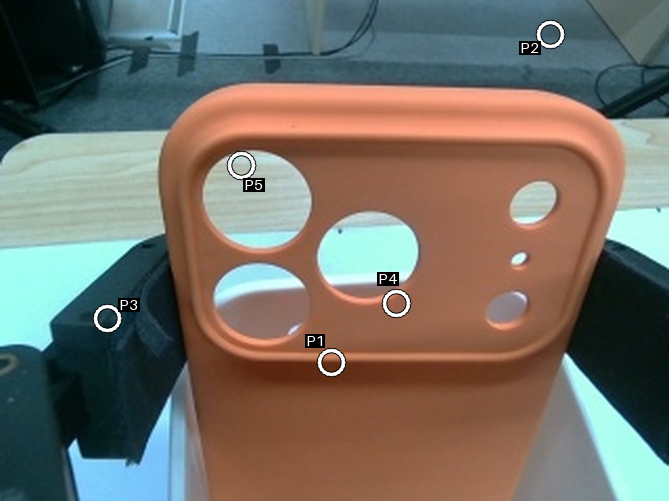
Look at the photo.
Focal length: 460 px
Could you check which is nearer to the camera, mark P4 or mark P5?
Mark P4.

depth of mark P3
0.065 m.

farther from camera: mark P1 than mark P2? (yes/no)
No.

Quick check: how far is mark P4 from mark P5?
0.233 m.

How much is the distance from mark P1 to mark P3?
0.041 m.

